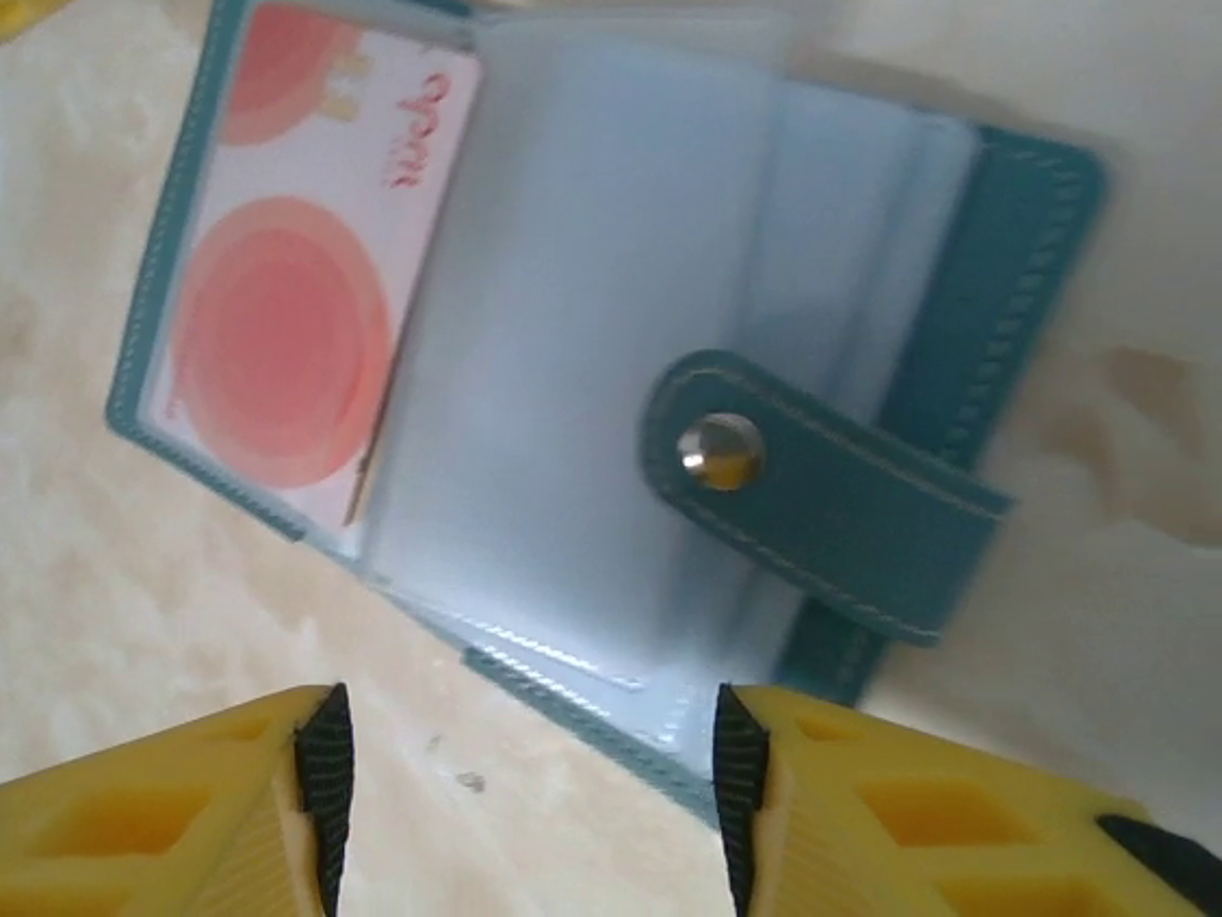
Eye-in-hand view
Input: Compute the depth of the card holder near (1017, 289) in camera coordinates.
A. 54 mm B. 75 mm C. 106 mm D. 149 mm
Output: C
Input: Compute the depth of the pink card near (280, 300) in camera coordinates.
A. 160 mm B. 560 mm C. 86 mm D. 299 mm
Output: A
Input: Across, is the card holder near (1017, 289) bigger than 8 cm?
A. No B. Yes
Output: B
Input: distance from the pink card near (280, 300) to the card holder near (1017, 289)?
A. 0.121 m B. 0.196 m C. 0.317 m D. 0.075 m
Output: A
